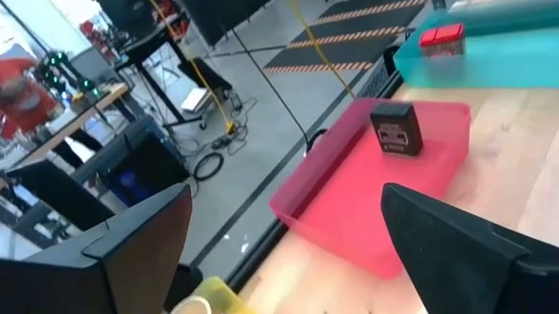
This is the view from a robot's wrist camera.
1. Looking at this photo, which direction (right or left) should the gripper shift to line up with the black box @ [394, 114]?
right
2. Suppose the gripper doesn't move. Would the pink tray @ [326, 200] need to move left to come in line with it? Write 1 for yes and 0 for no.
1
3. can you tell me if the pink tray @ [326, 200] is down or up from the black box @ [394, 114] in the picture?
down
